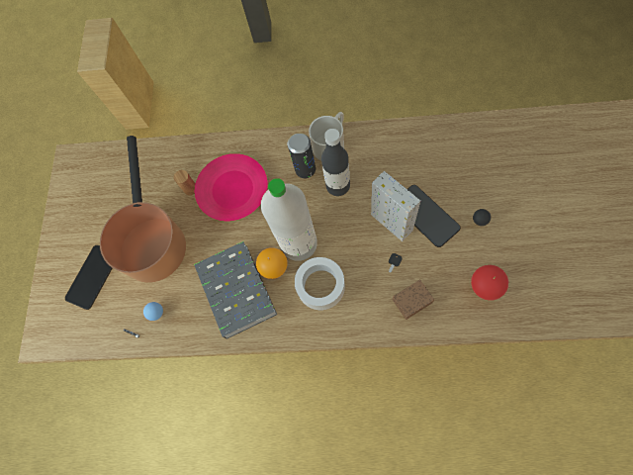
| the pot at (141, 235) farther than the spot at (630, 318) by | 17.0cm |
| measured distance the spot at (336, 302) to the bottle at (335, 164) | 30.4cm |
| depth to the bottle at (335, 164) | 104.0cm |
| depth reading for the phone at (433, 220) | 112.7cm |
